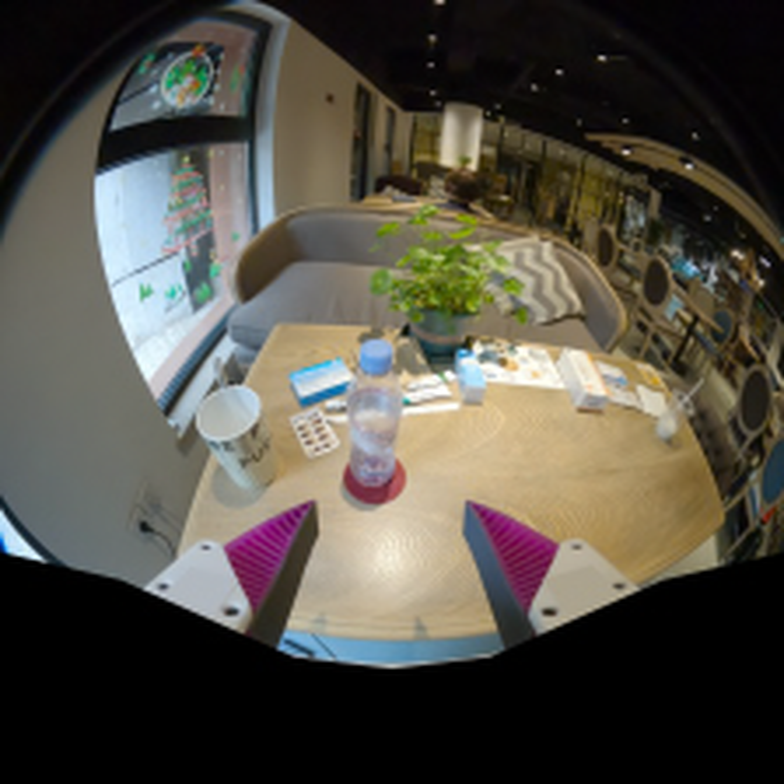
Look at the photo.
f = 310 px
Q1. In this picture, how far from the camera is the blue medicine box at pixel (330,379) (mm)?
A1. The camera is 539 millimeters from the blue medicine box at pixel (330,379).

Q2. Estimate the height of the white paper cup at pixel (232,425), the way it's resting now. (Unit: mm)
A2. Its top is 128 millimeters up.

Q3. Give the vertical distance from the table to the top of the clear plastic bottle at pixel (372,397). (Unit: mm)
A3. It reaches 217 millimeters.

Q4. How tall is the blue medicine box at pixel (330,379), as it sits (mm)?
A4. It's 27 millimeters tall.

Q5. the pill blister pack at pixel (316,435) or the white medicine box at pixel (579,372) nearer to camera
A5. The pill blister pack is nearer the lens.

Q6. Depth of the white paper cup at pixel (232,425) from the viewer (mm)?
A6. Somewhere near 381 millimeters.

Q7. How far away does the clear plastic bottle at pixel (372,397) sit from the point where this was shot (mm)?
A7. Approximately 303 millimeters.

